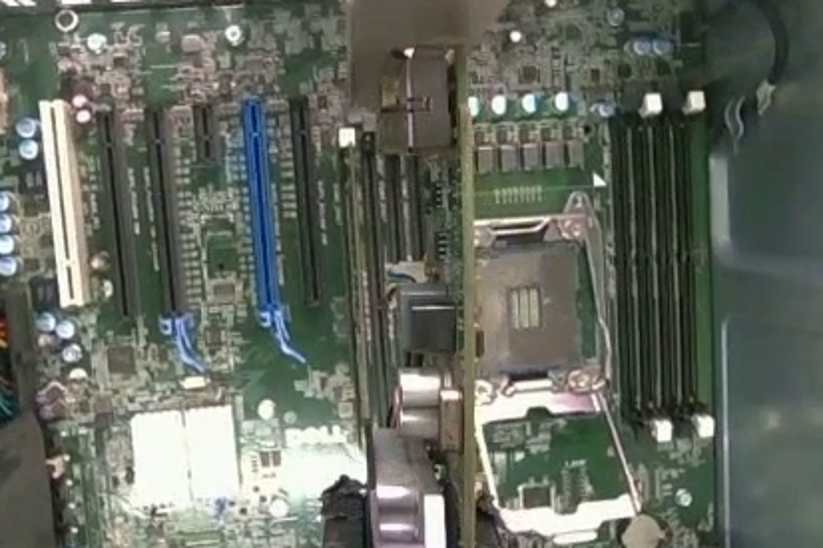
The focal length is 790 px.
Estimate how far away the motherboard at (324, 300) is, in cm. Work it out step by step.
Real size: about 30.1 cm
Endpoints: (39, 341), (704, 247)
Apparent size = sqrt((704 - 39)^2 + (341 - 247)^2) = 672 px
Depth = focal length * real size / apparent size = 790 * 30.1 / 672 = 35.4 cm
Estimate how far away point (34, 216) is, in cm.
33.6
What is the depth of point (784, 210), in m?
0.311
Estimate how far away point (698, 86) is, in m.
0.357
